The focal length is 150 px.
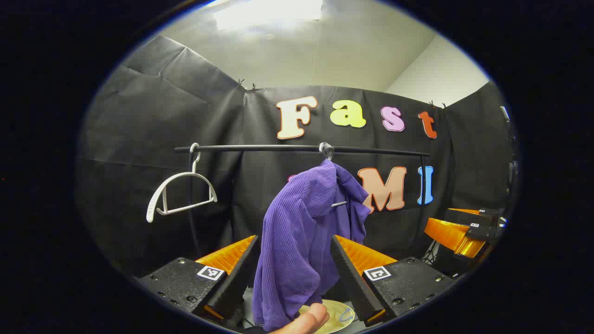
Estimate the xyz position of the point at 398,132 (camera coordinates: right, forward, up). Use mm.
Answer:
(666, 773, 275)

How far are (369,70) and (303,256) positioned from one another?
2.55 meters

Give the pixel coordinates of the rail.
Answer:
(260, 148)

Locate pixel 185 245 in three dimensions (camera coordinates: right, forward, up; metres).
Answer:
(-0.445, 0.396, -0.344)

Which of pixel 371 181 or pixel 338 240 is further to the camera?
pixel 371 181

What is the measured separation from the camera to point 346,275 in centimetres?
7.9

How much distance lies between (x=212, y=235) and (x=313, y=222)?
2.008ft

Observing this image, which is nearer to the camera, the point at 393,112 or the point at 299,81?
the point at 393,112

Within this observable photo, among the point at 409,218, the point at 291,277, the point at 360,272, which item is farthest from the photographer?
the point at 409,218

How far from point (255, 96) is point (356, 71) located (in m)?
1.77

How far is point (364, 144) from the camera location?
2.536 feet

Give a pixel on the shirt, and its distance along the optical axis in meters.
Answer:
(297,232), 0.224 meters

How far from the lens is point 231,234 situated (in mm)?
715

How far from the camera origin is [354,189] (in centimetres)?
36.8

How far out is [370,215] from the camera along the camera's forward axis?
701 millimetres

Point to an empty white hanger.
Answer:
(179, 196)

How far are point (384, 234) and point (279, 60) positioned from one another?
97.61 inches

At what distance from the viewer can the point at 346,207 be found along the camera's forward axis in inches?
15.95

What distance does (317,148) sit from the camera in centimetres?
37.0

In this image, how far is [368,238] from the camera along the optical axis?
0.69 m
